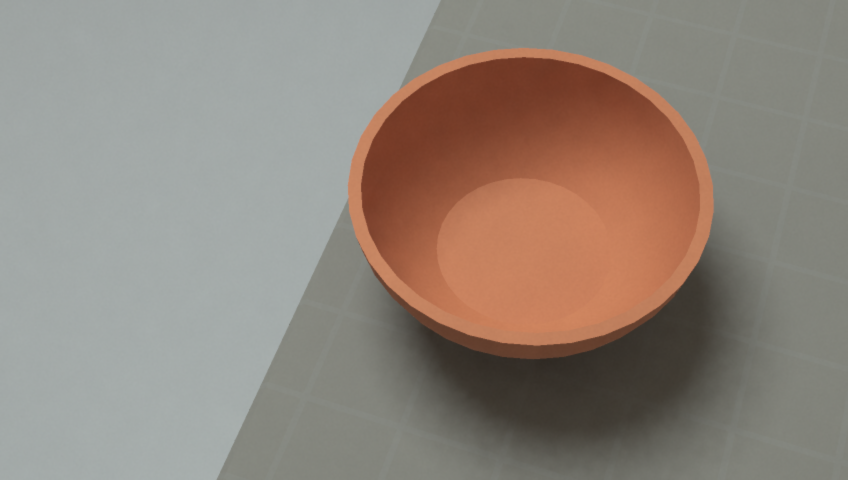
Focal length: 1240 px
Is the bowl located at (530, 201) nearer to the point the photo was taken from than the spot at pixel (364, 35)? yes
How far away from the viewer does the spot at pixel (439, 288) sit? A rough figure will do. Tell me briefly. Maybe 297 millimetres.
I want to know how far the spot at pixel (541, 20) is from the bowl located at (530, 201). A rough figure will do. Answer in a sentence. I get 66 millimetres.
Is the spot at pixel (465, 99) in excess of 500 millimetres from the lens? no
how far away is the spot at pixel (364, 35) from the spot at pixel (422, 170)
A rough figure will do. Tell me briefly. Somewhere around 1281 millimetres.
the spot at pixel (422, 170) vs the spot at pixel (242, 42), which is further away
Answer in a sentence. It would be the spot at pixel (242, 42).
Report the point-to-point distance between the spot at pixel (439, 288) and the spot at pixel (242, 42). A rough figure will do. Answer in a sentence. The distance is about 1312 millimetres.
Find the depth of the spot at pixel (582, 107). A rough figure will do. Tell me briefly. Somewhere near 310 millimetres.
